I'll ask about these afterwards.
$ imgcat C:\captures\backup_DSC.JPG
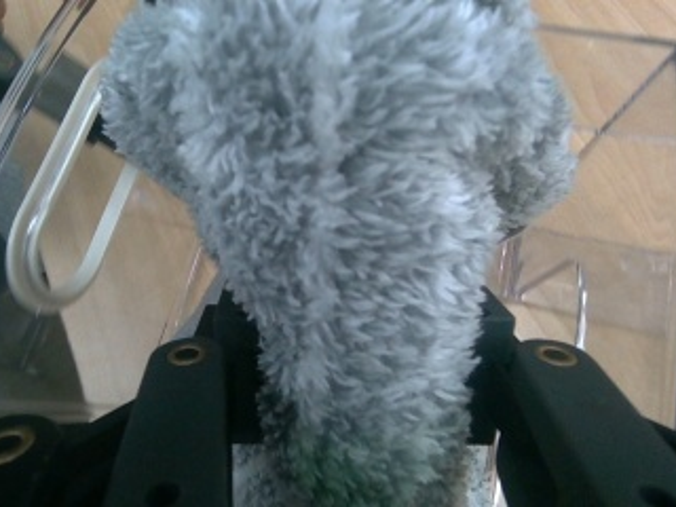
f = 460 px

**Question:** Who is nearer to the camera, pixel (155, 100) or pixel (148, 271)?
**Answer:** Depth-wise, of pixel (155, 100) and pixel (148, 271), the nearer is pixel (155, 100).

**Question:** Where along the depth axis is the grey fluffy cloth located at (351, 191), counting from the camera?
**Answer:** The grey fluffy cloth located at (351, 191) is at a depth of 6.2 cm.

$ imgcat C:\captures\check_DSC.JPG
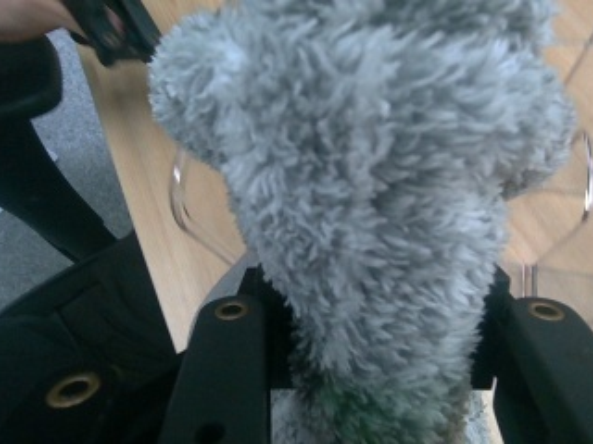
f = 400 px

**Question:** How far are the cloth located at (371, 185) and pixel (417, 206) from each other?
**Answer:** The straight-line distance between the cloth located at (371, 185) and pixel (417, 206) is 0.8 cm.

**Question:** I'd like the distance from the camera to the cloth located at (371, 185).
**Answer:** From the lens, the cloth located at (371, 185) is about 6.2 cm away.

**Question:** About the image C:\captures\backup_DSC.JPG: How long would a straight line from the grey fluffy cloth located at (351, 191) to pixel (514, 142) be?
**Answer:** The 3D distance between the grey fluffy cloth located at (351, 191) and pixel (514, 142) comes to 2.4 cm.

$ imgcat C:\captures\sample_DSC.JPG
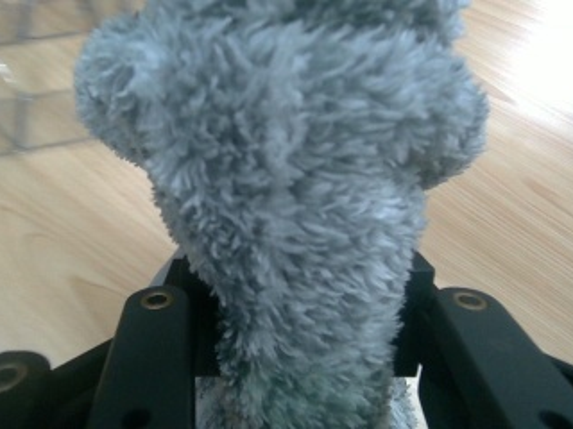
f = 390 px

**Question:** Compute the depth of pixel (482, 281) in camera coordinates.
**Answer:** In camera coordinates, pixel (482, 281) has a depth of 23.3 cm.

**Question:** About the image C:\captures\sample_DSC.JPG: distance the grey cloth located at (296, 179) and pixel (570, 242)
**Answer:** Taking depth into account, the grey cloth located at (296, 179) and pixel (570, 242) are 25.0 cm apart.

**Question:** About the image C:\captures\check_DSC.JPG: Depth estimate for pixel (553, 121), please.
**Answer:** Pixel (553, 121) is at a depth of 6.0 cm.

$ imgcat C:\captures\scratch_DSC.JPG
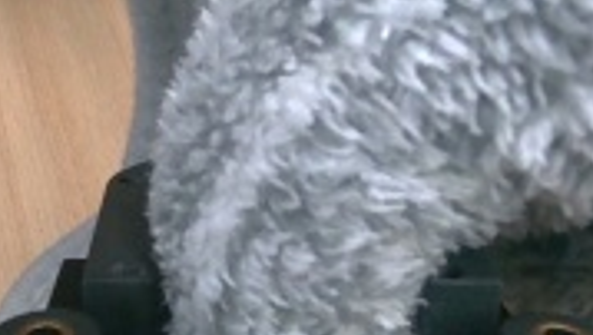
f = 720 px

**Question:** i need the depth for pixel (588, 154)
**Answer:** The camera is separated from pixel (588, 154) by 7.2 cm.

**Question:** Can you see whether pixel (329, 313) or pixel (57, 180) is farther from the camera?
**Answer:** Between pixel (329, 313) and pixel (57, 180), the more distant from the lens is pixel (57, 180).

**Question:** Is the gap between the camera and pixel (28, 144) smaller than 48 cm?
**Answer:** yes

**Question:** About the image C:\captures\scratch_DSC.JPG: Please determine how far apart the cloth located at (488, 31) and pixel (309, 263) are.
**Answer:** As the crow flies, the cloth located at (488, 31) to pixel (309, 263) is 2.7 cm.

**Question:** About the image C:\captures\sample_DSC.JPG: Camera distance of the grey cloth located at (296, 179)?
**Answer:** The distance from the camera to the grey cloth located at (296, 179) is 6.4 cm.

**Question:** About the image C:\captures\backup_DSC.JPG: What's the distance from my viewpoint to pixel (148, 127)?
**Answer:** The distance from the camera to pixel (148, 127) is 6.6 cm.

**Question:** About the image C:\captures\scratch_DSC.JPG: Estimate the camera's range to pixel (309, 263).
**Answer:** From the lens, pixel (309, 263) is about 7.1 cm away.

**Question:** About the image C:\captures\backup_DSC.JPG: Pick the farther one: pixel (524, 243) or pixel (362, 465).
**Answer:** Out of pixel (524, 243) and pixel (362, 465), the one further from the camera is pixel (524, 243).

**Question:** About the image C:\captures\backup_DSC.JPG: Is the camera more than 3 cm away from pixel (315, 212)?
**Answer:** yes

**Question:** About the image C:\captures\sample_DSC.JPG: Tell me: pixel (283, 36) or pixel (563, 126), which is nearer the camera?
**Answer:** Between pixel (563, 126) and pixel (283, 36), the nearer to the camera turns out to be pixel (283, 36).

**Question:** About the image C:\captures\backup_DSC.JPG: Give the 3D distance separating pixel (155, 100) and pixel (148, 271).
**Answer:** distance from pixel (155, 100) to pixel (148, 271) is roughly 19.8 cm

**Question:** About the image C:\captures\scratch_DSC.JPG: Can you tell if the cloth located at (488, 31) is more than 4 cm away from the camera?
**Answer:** yes

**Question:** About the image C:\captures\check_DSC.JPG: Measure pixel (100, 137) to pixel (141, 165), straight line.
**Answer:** The distance of pixel (100, 137) from pixel (141, 165) is about 96.6 cm.

